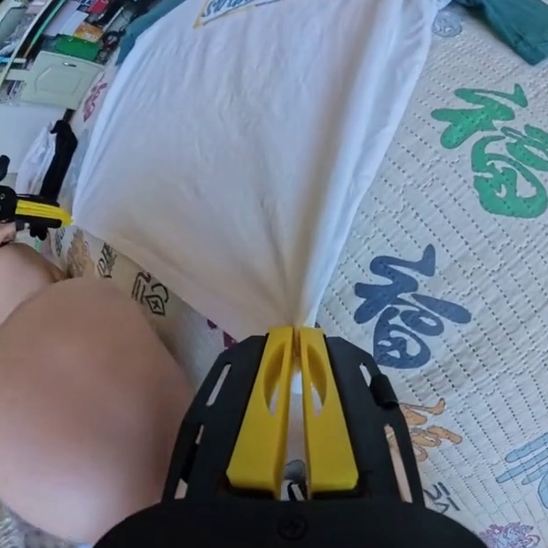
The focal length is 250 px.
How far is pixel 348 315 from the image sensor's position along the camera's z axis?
18.9 centimetres

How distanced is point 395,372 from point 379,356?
19mm

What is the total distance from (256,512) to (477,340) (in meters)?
0.186

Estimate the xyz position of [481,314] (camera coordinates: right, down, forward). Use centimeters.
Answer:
(14.9, 2.1, 13.9)

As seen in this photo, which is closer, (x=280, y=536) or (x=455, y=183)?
(x=280, y=536)

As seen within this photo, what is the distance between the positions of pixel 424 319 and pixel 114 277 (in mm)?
427

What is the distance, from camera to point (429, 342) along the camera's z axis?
158mm

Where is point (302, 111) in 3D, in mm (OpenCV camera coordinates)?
(22, -146, 201)

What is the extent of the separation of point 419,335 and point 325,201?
4.92 inches

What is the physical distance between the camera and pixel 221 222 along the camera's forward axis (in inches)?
9.92

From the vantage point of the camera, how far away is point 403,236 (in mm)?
167

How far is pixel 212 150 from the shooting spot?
10.04 inches

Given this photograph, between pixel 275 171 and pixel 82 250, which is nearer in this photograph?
pixel 275 171

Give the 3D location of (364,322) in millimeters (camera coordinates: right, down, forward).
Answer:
(71, 36, 182)

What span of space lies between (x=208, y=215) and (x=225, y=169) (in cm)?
4.9

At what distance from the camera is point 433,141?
152mm

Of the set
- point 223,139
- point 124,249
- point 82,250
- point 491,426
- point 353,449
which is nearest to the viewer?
point 353,449

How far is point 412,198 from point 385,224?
29 millimetres

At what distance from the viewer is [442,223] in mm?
153

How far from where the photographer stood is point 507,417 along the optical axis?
0.386 feet

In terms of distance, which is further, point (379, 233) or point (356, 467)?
point (379, 233)

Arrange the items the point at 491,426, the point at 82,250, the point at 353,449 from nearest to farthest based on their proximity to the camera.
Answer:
the point at 353,449 → the point at 491,426 → the point at 82,250

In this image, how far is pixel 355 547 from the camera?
0.088 feet
